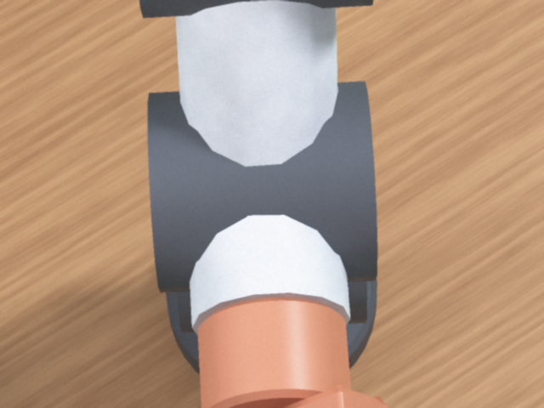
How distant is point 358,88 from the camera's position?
105.8cm

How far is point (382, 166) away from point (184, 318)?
0.214 meters

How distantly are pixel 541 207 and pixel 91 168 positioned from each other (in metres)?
0.278

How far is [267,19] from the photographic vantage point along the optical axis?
0.994m

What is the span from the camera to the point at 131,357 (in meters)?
1.350

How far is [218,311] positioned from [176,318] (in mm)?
301

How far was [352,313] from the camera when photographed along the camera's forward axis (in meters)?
1.238

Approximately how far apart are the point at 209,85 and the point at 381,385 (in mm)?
374

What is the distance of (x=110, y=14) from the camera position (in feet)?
4.701

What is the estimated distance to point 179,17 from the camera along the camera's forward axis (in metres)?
1.021

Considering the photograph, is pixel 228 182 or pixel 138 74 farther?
pixel 138 74

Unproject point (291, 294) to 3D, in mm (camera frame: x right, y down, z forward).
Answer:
(9, 41, 1016)

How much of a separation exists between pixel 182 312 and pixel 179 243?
198mm

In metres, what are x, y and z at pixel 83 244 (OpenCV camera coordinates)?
(-0.115, 0.025, 1.376)

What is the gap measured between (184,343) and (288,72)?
344mm

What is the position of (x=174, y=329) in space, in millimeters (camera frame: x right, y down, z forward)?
(-57, 73, 1323)

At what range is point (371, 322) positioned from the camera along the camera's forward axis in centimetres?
132.3

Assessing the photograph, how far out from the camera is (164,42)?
4.675 feet

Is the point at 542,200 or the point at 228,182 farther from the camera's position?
the point at 542,200

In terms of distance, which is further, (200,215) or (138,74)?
(138,74)

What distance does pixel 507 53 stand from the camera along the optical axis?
1.418m
